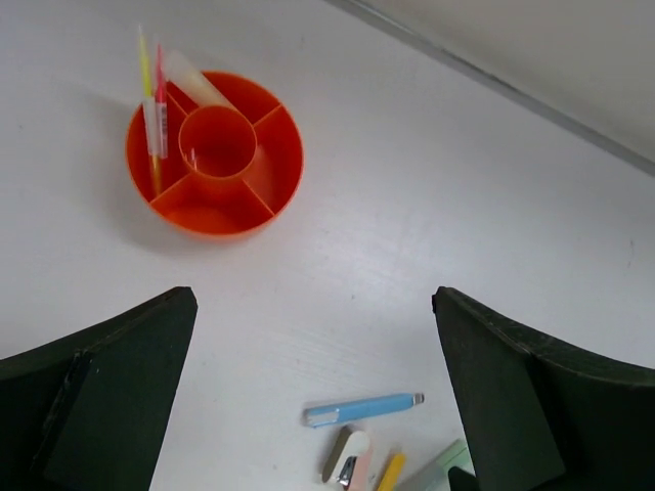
Input: If a printed copy of the photo were rotated by 180 degrees once, where would the yellow pen near (148, 97) be, left or right?
Output: right
Input: Poking the yellow pen near (148, 97) so it moves away from the image's vertical centre line: left or right side?
Output: right
Input: A scanner reads this picture one horizontal line at a time, beginning with the top line. Which of the yellow pen near (148, 97) or the yellow marker near (392, 475) does it reach first?
Output: the yellow pen
